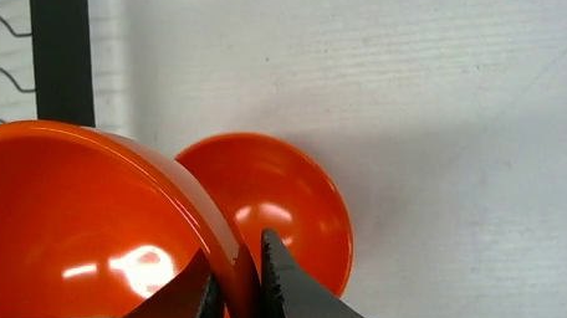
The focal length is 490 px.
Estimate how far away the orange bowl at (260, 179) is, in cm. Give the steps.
Physical size ≈ 9.5 cm
Opposite edges: (228, 134), (342, 289)
Size in pixels = sqrt((342 - 228)^2 + (289 - 134)^2) = 192 px
Distance = focal length * physical size / size in pixels = 490 * 9.5 / 192 = 24.2 cm
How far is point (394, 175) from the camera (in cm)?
28.0
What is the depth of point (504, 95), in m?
0.26
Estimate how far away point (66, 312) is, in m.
0.18
